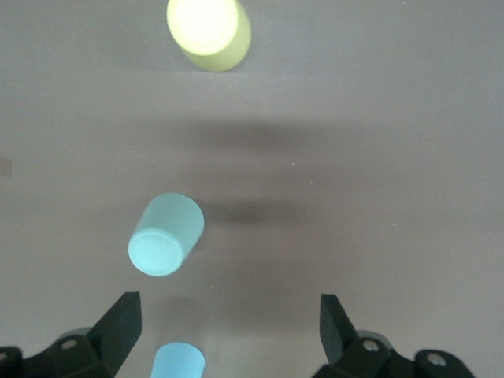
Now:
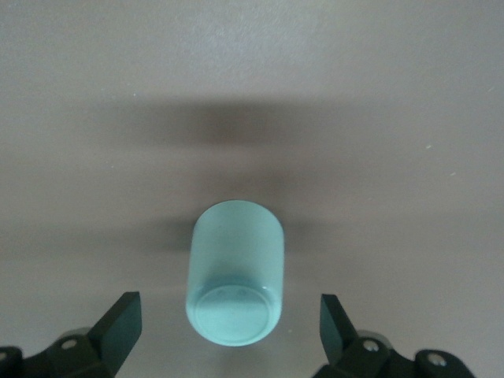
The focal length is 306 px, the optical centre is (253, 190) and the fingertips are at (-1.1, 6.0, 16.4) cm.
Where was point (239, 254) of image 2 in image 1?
[167, 221]
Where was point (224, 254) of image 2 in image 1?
[160, 217]
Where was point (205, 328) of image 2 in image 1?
[136, 258]
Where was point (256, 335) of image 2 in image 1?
[168, 269]
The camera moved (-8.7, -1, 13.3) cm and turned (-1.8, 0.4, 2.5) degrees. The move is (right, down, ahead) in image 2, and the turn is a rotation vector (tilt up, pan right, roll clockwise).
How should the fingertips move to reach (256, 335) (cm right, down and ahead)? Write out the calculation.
Match in image 1: (168, 269)
Lens distortion: small
Corrected for the turn = (168, 269) rotated by (1.8, -0.4, -2.5) degrees = (170, 263)
Parallax in x = 170 - 256 = -86 px
Pixels from centre = 170 - 253 = -83 px
Depth = (focal length * move right - pixels from centre * move ahead) / parallax = (306 * (-8.7) - (-83) * 13.3) / (-86) = (-2662.2 - (-1103.9)) / (-86) = -1558.3 / (-86) = 18.1 cm
Right of the camera = (x - centre x) * depth / focal length = (256 - 253) * 18.1 / 306 = 0.2 cm
Down from the camera = (y - centre y) * depth / focal length = (335 - 190) * 18.1 / 306 = 8.6 cm
From the fingertips = (right, down, depth) - fingertips = (0.2, 8.6, 18.1) - (-1.1, 6.0, 16.4) = (1.3, 2.6, 1.7) cm
Is that point where the fingertips would close? no
